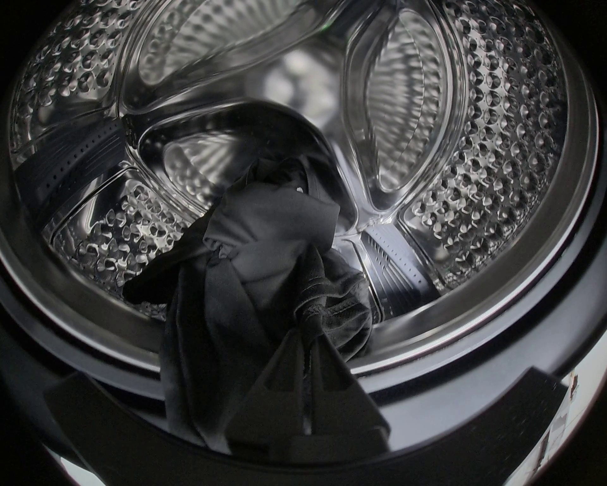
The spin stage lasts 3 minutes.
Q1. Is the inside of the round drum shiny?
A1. Yes, the inside of the drum is shiny.

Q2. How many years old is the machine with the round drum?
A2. I can't tell the machine's age from the photo.

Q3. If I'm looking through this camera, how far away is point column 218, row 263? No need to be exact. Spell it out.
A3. one hundred thirty millimetres

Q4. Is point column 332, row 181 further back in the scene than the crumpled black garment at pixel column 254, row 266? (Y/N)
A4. Y

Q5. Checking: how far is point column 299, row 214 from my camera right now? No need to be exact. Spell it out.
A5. one hundred forty-seven millimetres

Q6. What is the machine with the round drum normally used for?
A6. Washing clothes

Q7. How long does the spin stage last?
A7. The spin stage lasts 3 minutes.

